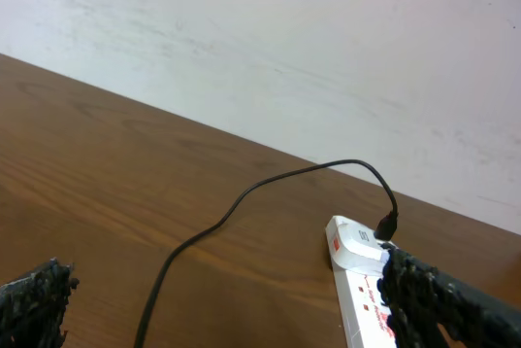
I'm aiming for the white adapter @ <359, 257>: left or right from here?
right

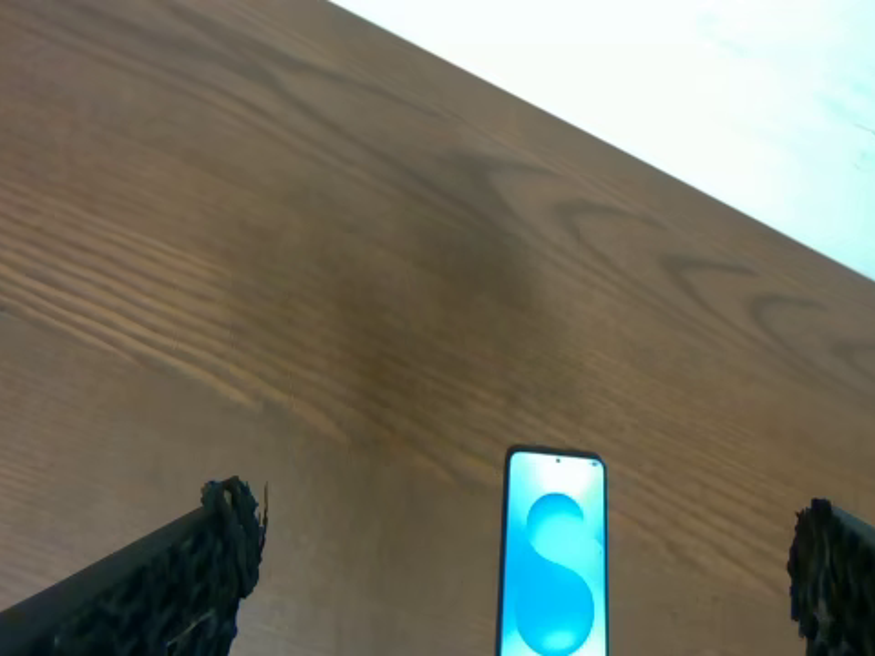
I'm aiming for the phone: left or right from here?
right

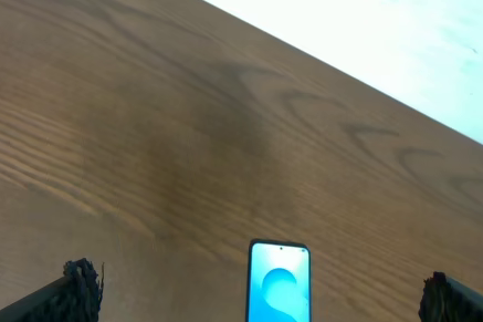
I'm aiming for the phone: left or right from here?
right

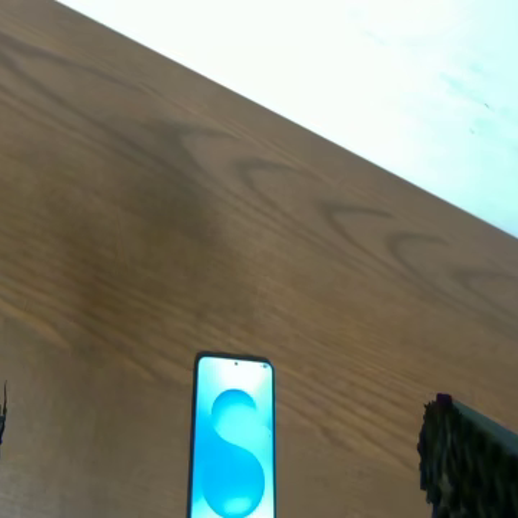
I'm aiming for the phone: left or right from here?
right

